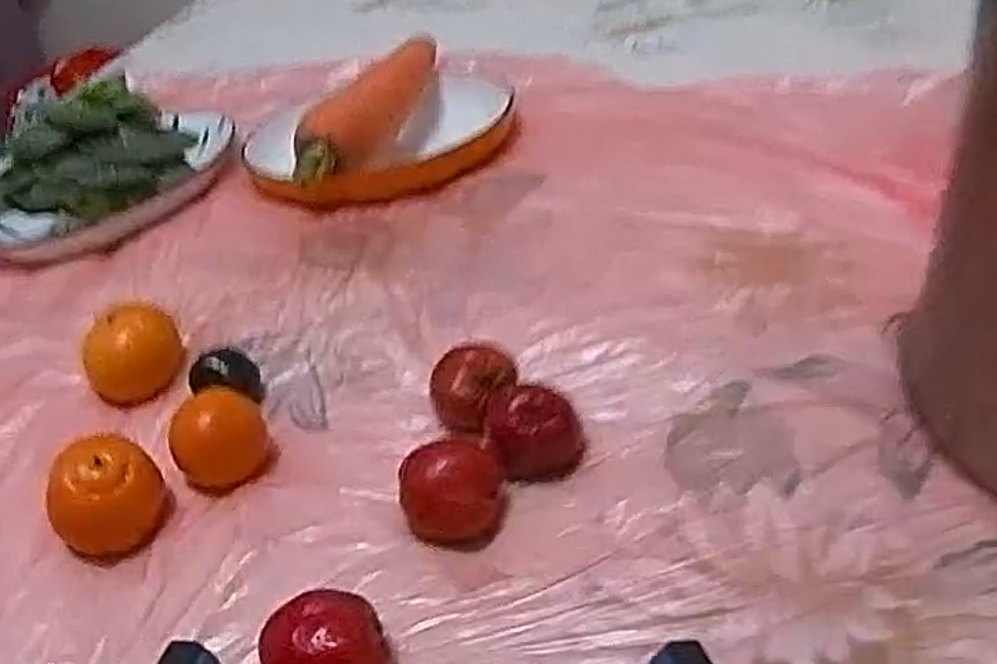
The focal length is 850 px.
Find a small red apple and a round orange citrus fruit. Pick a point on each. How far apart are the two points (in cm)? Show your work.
Small red apple: at (530, 425), depth ~ 27.0 cm
Round orange citrus fruit: at (101, 494), depth ~ 28.1 cm
Gap across the image ~ 14.9 cm
Depth gap = 28.1 - 27.0 = 1.1 cm
Distance = sqrt(gap across the image**2 + depth gap**2) = sqrt(14.9**2 + 1.1**2) = 14.9 cm
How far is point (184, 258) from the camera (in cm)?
42.8
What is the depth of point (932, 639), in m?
0.20
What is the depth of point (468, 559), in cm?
25.6
